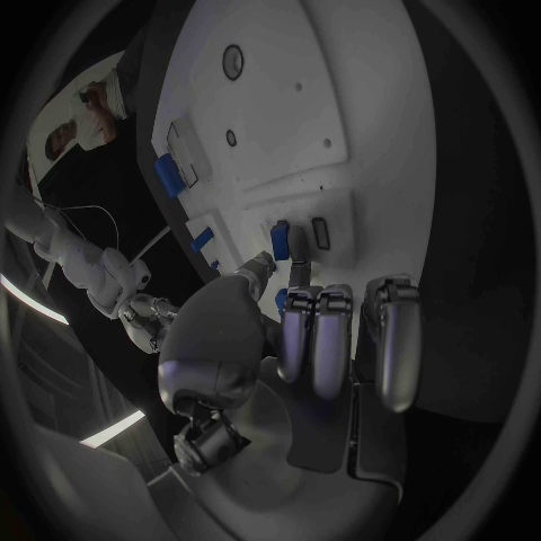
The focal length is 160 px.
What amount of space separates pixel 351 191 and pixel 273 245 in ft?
0.226

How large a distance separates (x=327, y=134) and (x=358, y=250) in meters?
0.074

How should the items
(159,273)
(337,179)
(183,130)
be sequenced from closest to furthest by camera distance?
(337,179) < (183,130) < (159,273)

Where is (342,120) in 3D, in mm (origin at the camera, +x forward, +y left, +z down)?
(66, -40, -69)

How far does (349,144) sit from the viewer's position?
0.074 meters

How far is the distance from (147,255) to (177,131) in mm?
957

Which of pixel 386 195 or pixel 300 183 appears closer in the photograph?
pixel 386 195

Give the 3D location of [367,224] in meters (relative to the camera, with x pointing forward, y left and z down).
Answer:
(0.095, -0.068, -0.026)

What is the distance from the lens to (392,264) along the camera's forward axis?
0.315 feet

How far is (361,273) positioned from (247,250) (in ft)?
0.498

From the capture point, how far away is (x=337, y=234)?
0.349ft

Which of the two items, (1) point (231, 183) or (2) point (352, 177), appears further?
(1) point (231, 183)

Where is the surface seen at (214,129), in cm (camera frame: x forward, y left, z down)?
(11.5, 5.5, -10.8)

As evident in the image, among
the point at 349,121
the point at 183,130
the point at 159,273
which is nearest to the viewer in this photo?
the point at 349,121

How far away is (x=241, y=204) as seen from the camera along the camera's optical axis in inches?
6.59

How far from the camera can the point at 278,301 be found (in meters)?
0.219

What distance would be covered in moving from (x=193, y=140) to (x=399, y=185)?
0.200 metres

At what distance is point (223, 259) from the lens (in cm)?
26.2

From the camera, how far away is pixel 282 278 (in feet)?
0.668

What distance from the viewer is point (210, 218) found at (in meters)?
0.207

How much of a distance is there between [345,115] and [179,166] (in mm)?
218

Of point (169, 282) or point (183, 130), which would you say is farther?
point (169, 282)

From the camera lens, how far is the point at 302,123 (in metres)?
0.075
